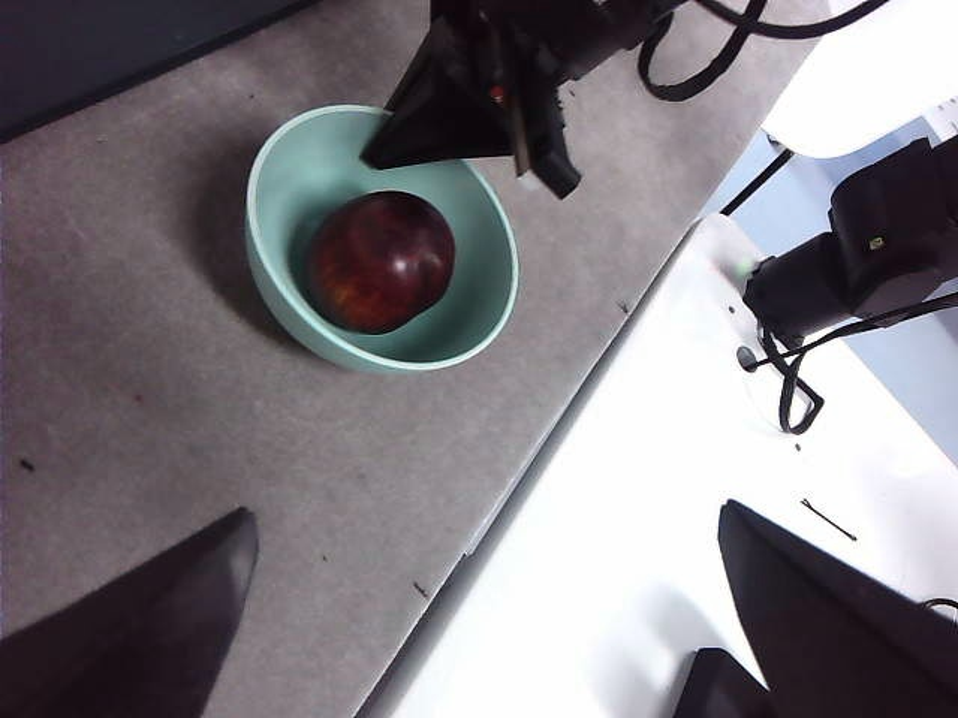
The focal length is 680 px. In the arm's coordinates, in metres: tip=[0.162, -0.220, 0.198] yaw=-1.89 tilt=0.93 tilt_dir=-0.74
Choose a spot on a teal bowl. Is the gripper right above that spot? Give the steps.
Teal bowl: pixel (310, 171)
Where the gripper would land: (274, 619)
Error right in the image ≈ -0.017 m, ignoring height (the point only appears right of the landing spot because of the viewpoint)
Error up in the image ≈ 0.190 m
Image right, in the arm's axes = (cos(yaw), sin(yaw)) = (cos(-1.89), sin(-1.89)) = (-0.314, -0.949)
Image up, in the arm's axes = (-sin(yaw), cos(yaw)) = (0.949, -0.314)
Move = error right × image right + error up × image up = -0.017 × (-0.314, -0.949) + 0.190 × (0.949, -0.314) = (0.186, -0.044) m
New position = tip + move = (0.162, -0.220) + (0.186, -0.044) = (0.348, -0.264) m
Length of the move = √(0.186² + (-0.044)²) = 0.191 m
Lined up (within 0.02 m)? 0.191 ≥ 0.02, so no
